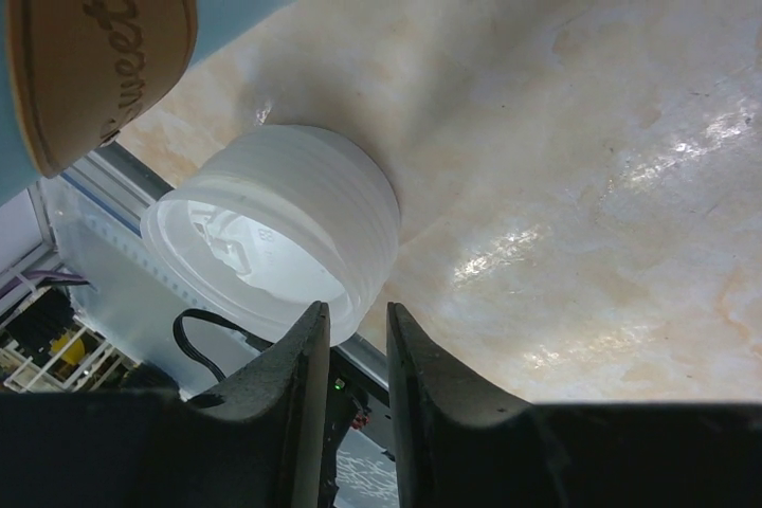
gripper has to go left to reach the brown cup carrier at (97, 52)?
yes
